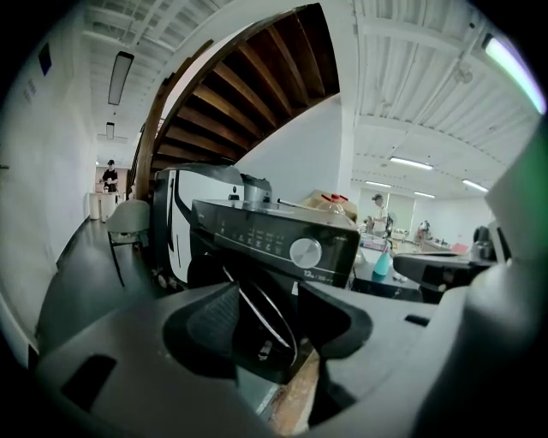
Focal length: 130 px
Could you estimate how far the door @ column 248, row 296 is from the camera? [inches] Approximately 11.7 in
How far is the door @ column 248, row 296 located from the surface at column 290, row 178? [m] Approximately 1.664 m
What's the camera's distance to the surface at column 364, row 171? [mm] Approximately 4503 mm
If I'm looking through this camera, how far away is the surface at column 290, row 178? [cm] Approximately 173.5 cm
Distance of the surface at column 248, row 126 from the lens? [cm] Approximately 146.6 cm
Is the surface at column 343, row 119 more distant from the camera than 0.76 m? Yes
